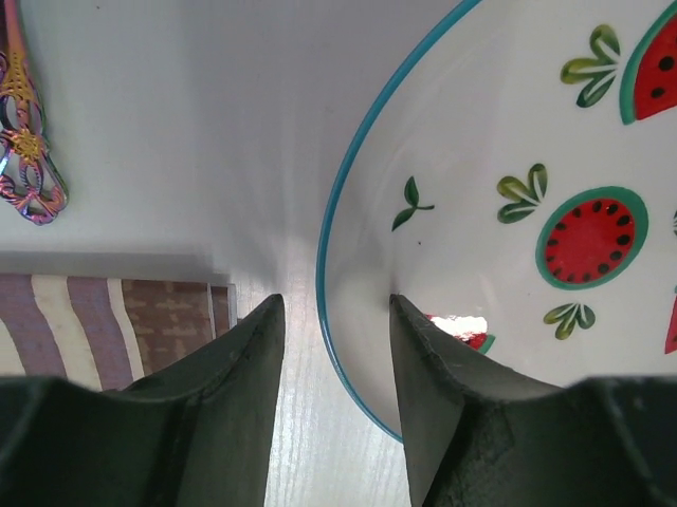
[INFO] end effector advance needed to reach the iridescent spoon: 0.6 inches
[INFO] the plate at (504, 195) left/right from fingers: right by 2.3 inches
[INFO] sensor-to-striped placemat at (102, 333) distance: 6.0 inches
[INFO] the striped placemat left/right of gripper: left
